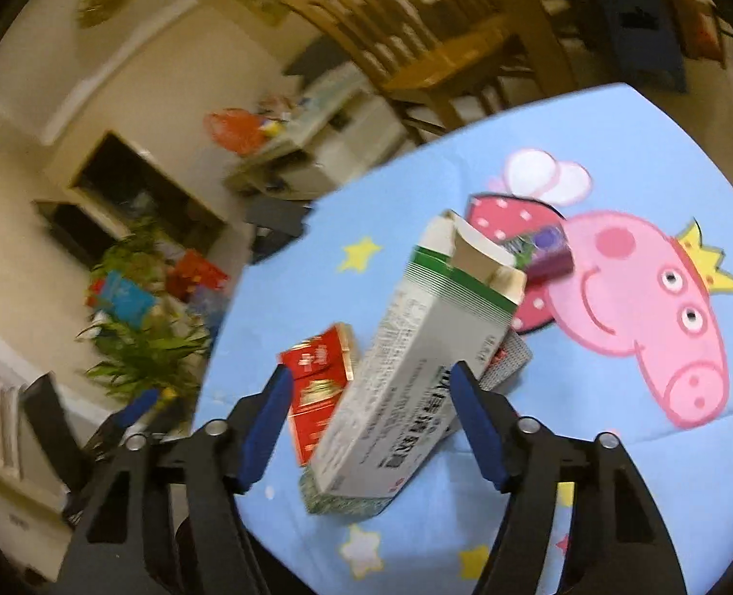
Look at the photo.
Question: Camera distance of the spot at pixel (144, 331)?
Answer: The image puts the spot at pixel (144, 331) at a depth of 66.7 cm.

Question: What's the distance between the white-green carton at (408, 366) and the red box at (316, 381)?
Answer: Measured in 3D, the distance from the white-green carton at (408, 366) to the red box at (316, 381) is 10.5 cm.

Question: Which sits further from the lens, the white-green carton at (408, 366) or the red box at (316, 381)?
Answer: Between the white-green carton at (408, 366) and the red box at (316, 381), the one that lies farther from the camera is the red box.

Question: Is the spot at pixel (476, 222) set back farther from the camera than the spot at pixel (224, 187)? True or false?
Answer: false

Question: whether the spot at pixel (204, 249) is farther from the viewer than the spot at pixel (196, 317)
True or false?
Answer: true

Question: What depth would a depth sensor at the camera report for the spot at pixel (491, 258)?
Answer: The camera is separated from the spot at pixel (491, 258) by 11.0 cm.

Question: dist the spot at pixel (419, 77) to the spot at pixel (204, 249)?
Answer: The spot at pixel (204, 249) lies at a distance from the spot at pixel (419, 77) of about 313.7 cm.

